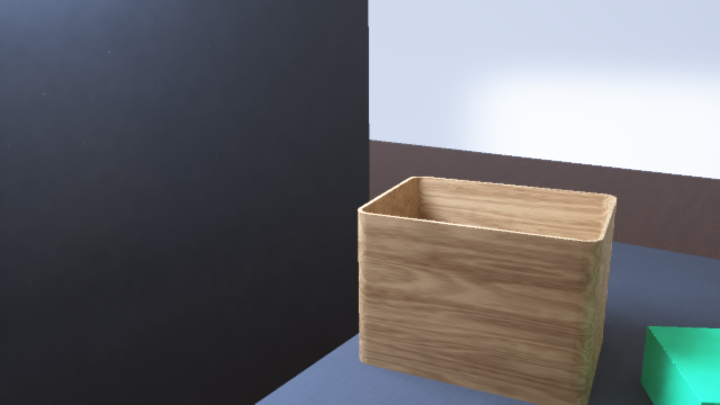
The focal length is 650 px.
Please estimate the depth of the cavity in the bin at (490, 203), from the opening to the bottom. 18.3 cm
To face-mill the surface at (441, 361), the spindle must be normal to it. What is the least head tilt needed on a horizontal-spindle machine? 0 deg
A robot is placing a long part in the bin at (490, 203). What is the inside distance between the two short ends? 25.6 cm
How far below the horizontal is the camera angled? 16 deg
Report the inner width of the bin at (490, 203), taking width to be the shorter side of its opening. 18.3 cm
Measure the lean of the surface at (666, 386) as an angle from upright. 0 deg
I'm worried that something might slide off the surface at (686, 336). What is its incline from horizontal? 0 deg
